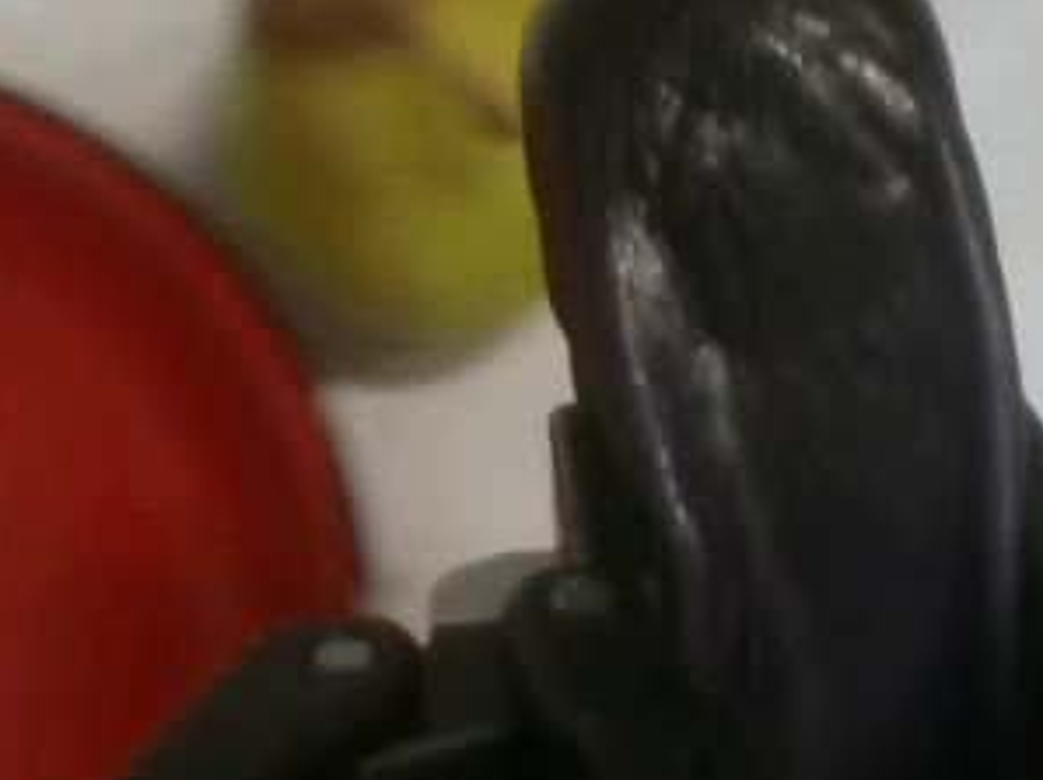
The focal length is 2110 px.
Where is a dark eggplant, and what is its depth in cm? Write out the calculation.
Pixel: (778, 302)
Edge pixels: (585, 429), (1011, 344)
Span in pixels = sqrt((1011 - 585)^2 + (429 - 344)^2) = 434 px
Physical span ≈ 3.3 cm
Distance from the camera = focal length * physical span / span in pixels = 2110 * 3.3 / 434 = 16.0 cm
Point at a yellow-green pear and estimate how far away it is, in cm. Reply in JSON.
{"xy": [376, 117], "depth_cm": 33.8}
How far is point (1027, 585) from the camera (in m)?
0.15
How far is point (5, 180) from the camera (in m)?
0.40
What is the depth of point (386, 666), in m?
0.13
